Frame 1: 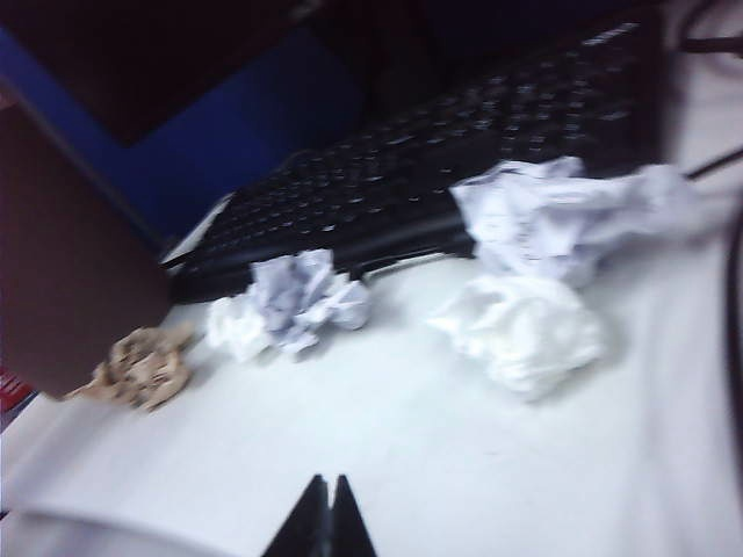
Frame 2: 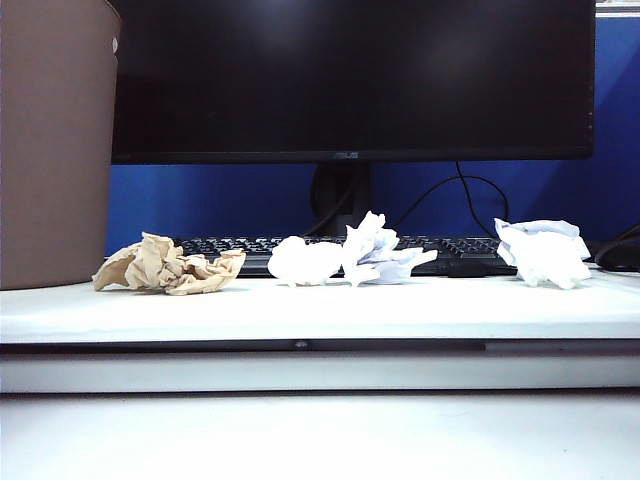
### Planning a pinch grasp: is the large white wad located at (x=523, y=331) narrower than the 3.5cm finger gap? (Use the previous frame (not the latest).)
Nope.

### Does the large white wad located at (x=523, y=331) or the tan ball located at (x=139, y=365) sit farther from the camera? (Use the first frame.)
The tan ball.

